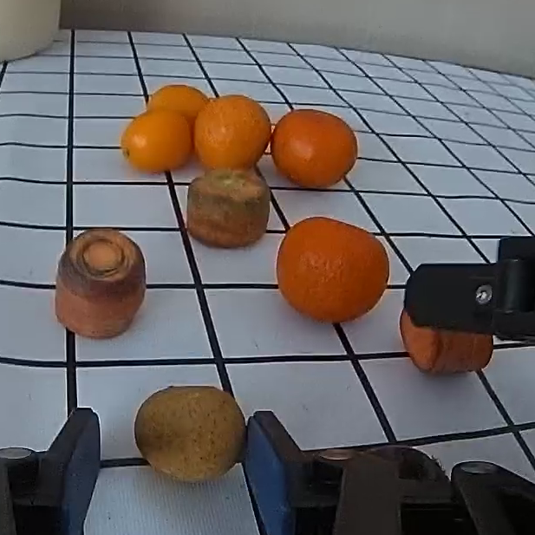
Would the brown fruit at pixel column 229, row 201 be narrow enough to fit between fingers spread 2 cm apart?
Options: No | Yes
No
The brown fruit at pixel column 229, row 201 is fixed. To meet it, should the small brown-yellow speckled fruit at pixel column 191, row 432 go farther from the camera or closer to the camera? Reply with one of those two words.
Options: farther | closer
farther
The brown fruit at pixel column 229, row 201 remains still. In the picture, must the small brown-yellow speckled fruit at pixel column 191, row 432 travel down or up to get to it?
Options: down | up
up
